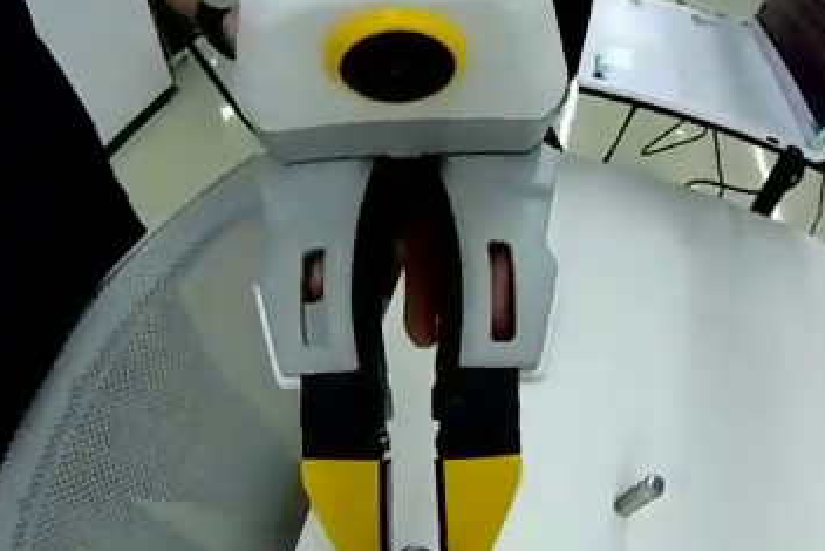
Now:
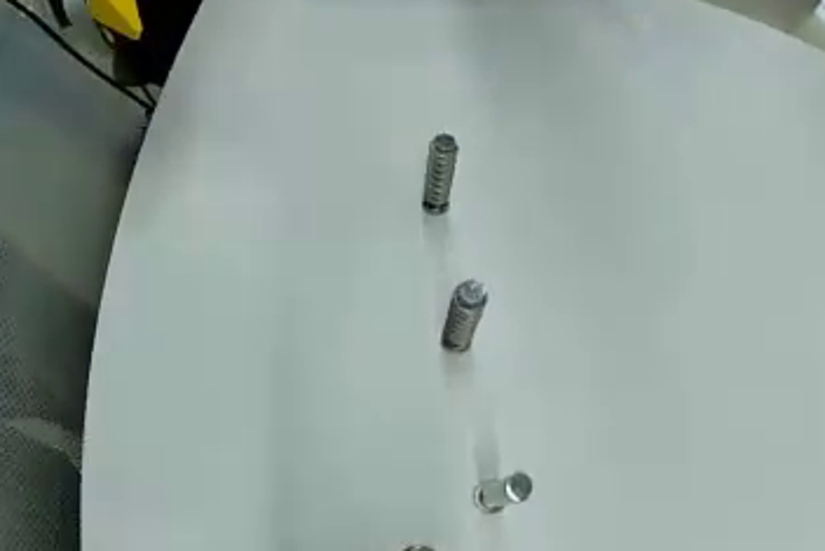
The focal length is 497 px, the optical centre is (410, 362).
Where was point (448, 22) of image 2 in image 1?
[674, 285]
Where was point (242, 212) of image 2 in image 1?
hidden
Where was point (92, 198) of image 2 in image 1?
hidden
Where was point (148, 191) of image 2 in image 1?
hidden
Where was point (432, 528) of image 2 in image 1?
out of view
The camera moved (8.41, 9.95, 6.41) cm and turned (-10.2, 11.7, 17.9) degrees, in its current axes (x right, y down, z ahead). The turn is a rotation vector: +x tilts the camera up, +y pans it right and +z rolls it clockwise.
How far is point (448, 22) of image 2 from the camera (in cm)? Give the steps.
Same point in image 1: (674, 285)
Lens distortion: too large to triangulate
Depth by eye ≈ 37.4 cm
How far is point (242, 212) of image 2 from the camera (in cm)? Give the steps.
Same point in image 1: hidden, so can't triangulate
Depth by eye ≈ 29.1 cm
